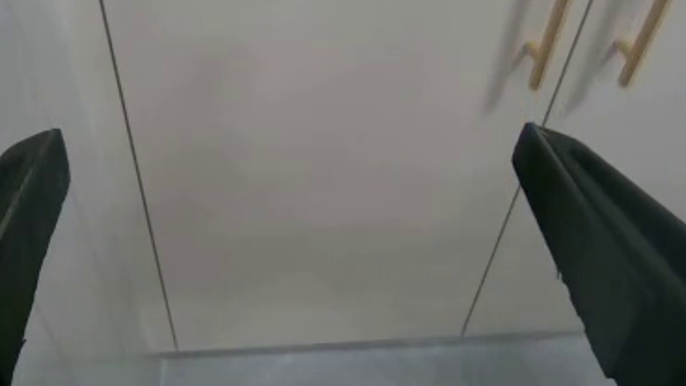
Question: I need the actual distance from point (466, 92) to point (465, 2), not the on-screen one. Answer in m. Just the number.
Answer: 0.090

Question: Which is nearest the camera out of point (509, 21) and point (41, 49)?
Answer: point (41, 49)

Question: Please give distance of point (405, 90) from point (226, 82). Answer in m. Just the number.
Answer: 0.154

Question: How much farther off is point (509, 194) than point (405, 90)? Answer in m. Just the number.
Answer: 0.129

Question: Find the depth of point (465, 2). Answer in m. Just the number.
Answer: 0.481

